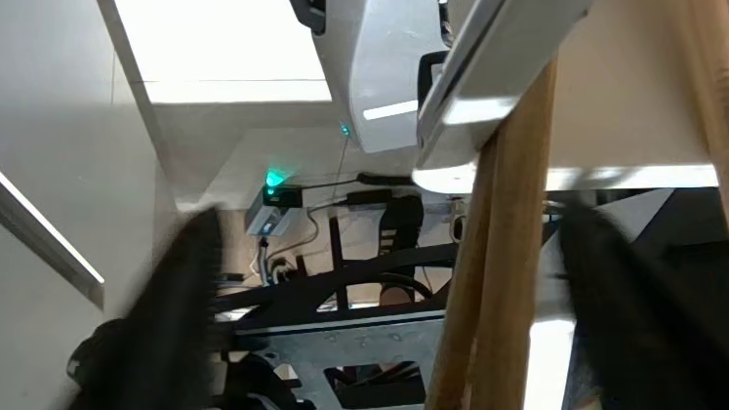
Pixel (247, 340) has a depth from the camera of 319 millimeters.
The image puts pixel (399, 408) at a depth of 376 millimeters.
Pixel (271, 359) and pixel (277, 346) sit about 15 millimeters from each other.
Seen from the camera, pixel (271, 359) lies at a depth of 331 millimeters.
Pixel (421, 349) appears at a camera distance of 326 millimeters.
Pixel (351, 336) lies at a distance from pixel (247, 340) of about 54 millimeters.
